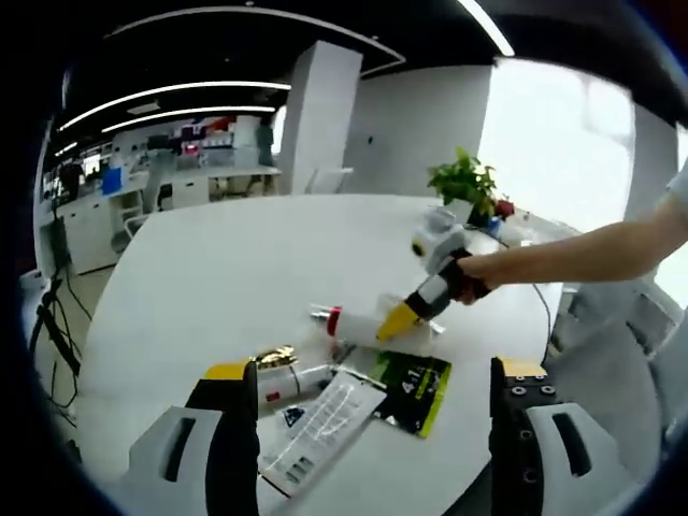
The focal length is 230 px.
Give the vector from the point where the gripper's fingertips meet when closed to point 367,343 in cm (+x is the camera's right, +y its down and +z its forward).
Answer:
(0.4, 4.7, 14.5)

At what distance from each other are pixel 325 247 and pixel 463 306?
0.354 m

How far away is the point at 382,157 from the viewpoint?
2.858 m

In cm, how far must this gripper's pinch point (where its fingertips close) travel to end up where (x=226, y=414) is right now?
8.3

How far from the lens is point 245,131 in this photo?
14.074 ft

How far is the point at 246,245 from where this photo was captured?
0.508m

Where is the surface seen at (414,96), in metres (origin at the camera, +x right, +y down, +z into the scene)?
(0.609, -2.134, 2.263)

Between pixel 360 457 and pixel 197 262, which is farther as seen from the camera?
pixel 197 262

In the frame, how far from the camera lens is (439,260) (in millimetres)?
298

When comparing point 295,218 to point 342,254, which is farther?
point 295,218

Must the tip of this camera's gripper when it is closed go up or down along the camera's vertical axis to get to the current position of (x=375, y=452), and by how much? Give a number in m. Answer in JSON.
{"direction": "down", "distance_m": 0.133}

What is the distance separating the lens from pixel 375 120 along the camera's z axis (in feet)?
9.066

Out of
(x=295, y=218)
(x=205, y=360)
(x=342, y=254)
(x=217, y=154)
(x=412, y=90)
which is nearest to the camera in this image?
(x=205, y=360)

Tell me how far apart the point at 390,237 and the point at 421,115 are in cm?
242.1

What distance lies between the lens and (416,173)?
101.45 inches

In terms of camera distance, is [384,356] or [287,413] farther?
[384,356]

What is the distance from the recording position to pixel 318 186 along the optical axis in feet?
4.057

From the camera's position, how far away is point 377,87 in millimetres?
2580

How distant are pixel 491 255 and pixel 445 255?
0.064 metres

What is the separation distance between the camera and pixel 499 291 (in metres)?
0.495

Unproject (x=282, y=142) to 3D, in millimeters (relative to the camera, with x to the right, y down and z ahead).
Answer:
(-1081, -1567, 2478)

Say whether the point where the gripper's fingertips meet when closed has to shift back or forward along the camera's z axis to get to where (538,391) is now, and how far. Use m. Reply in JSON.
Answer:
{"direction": "back", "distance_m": 0.064}

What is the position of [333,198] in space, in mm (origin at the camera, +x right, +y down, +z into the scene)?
(-164, -334, 1109)

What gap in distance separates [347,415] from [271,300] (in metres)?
0.233

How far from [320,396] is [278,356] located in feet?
0.276

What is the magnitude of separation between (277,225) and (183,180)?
69.14 inches

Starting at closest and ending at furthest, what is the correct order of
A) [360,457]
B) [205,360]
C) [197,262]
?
[360,457]
[205,360]
[197,262]
